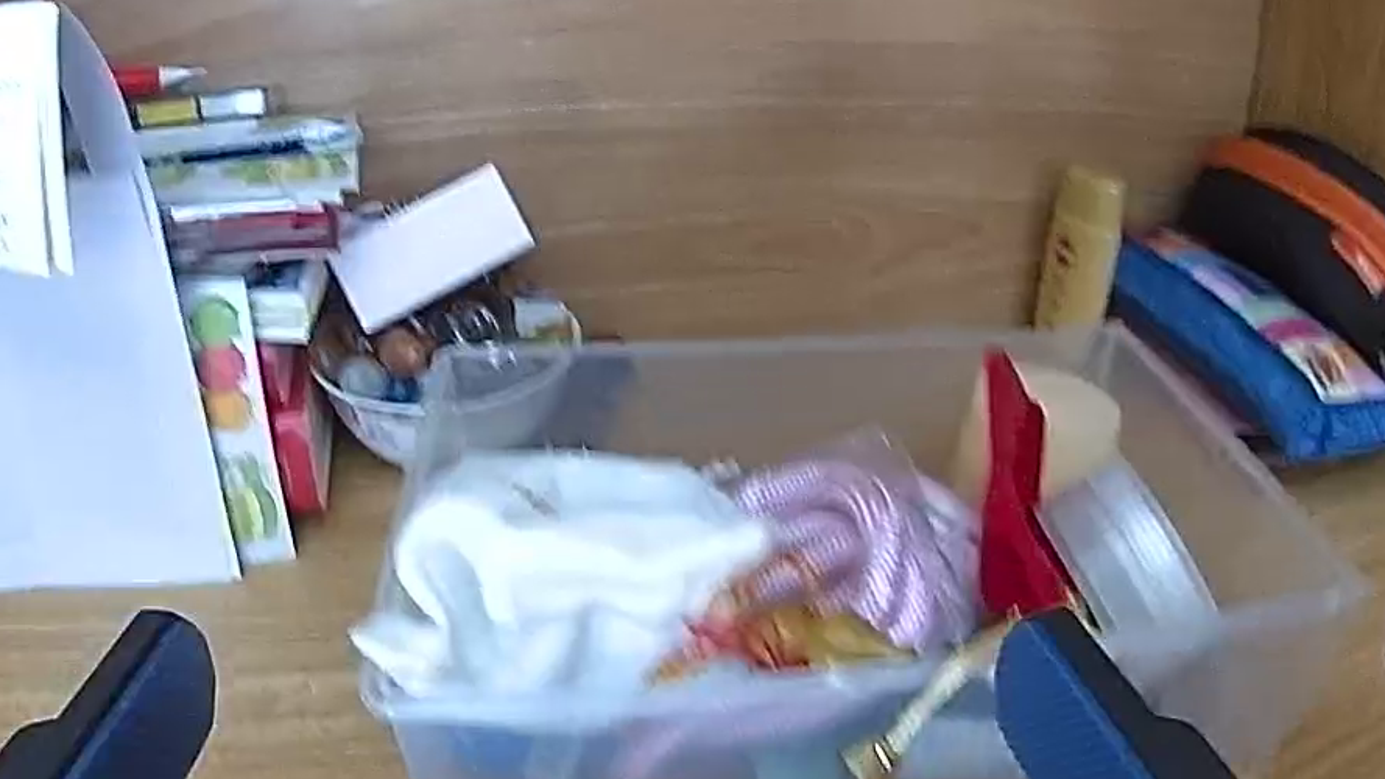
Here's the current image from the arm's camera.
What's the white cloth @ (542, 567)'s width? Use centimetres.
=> Approximately 5.2 cm.
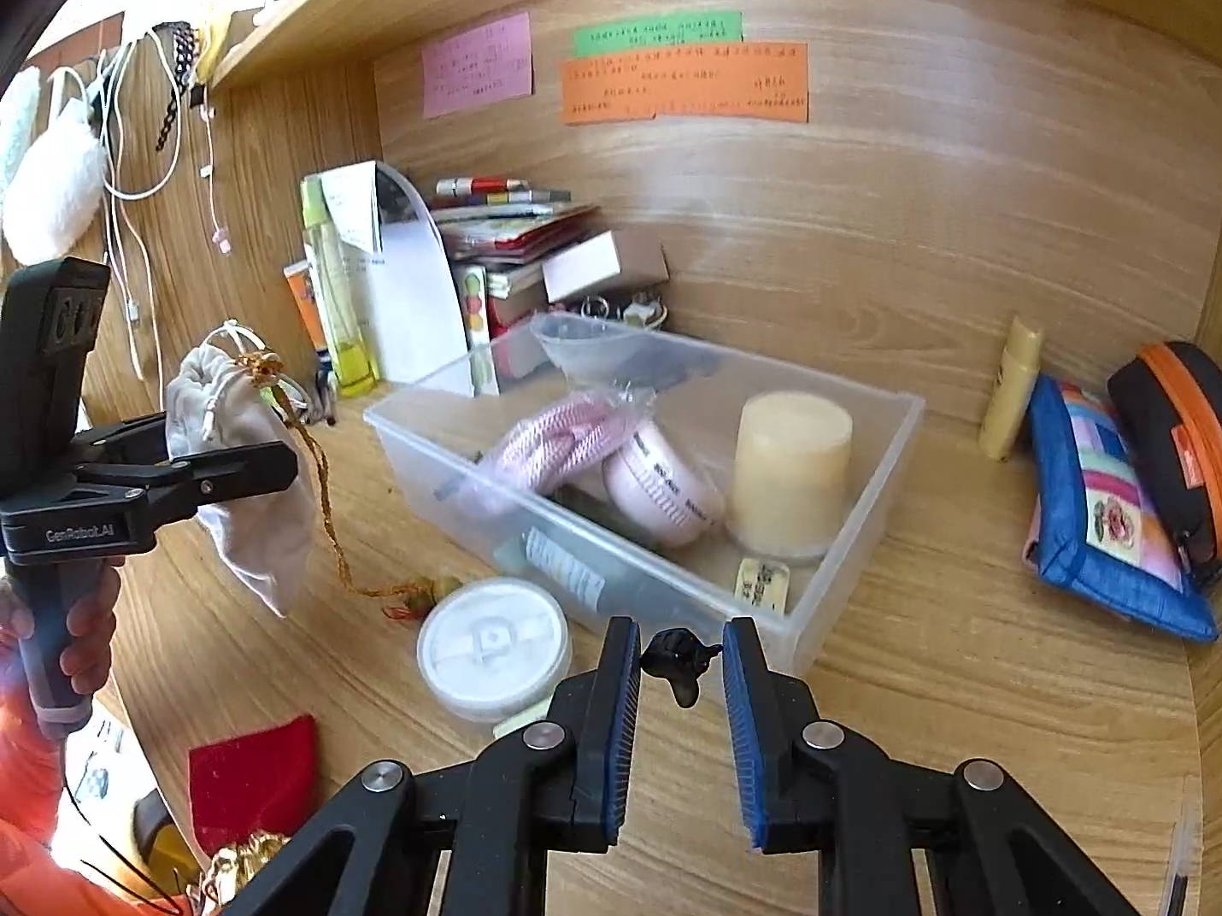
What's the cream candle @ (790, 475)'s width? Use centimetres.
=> Approximately 5.4 cm.
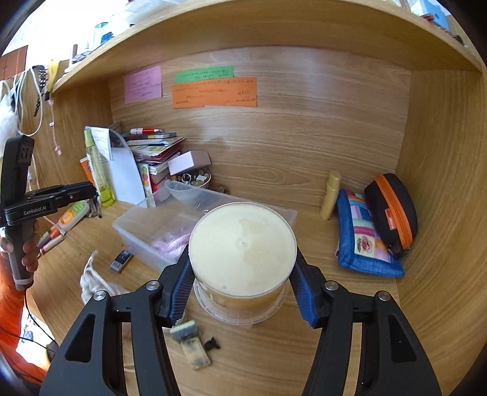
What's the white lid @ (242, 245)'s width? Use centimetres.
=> Approximately 5.3 cm.
